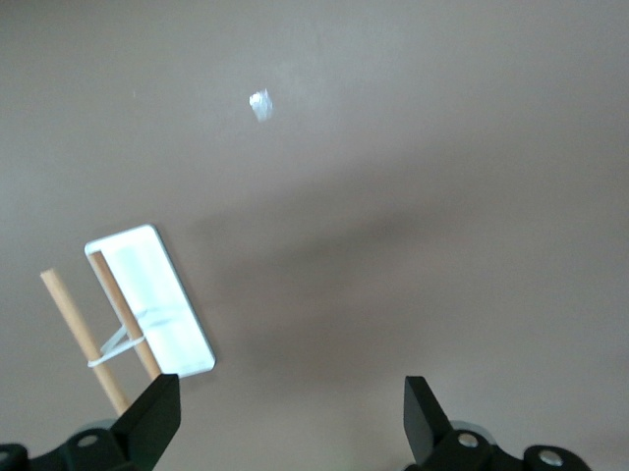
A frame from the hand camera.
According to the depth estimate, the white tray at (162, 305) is 0.563 m from the camera.
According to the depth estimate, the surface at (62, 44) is 0.460 m from the camera.
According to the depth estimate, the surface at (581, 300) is 0.564 m from the camera.
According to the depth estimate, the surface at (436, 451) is 0.102 m from the camera.
